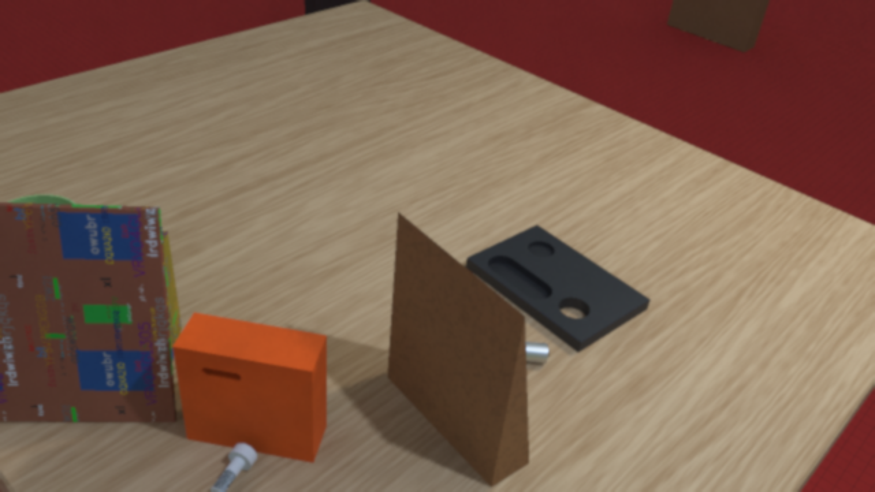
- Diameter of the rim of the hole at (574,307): 24 mm
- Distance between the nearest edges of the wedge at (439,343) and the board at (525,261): 97 mm
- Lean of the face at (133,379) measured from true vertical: 13°
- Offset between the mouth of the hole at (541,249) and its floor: 4 mm
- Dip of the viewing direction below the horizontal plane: 36°
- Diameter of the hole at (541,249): 23 mm
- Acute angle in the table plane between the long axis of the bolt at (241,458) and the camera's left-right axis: 69°
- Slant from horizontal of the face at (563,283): 0°
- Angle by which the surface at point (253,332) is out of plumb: 90°
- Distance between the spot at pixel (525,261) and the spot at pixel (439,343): 193 mm
